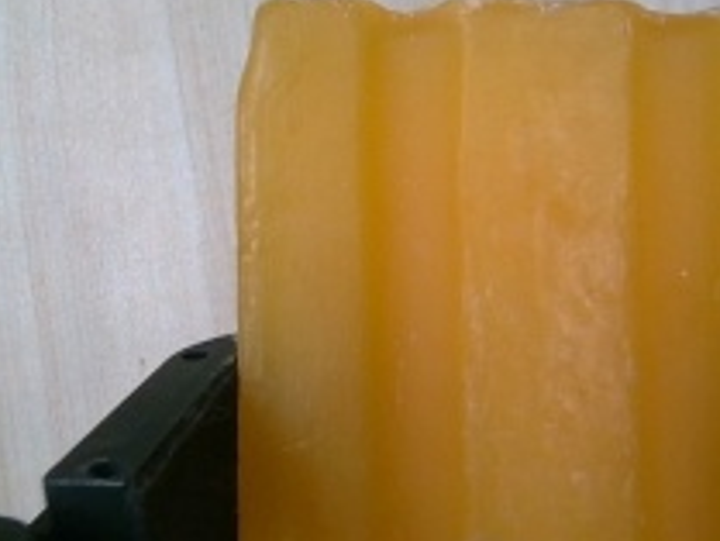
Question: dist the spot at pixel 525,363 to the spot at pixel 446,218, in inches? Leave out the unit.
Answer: 0.7

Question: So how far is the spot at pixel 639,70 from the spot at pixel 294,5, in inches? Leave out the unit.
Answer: 1.5

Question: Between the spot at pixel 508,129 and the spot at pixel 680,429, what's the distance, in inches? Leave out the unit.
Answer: 1.4

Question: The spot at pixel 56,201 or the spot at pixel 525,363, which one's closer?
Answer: spot at pixel 525,363

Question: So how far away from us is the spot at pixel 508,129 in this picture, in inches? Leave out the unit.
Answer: 3.0

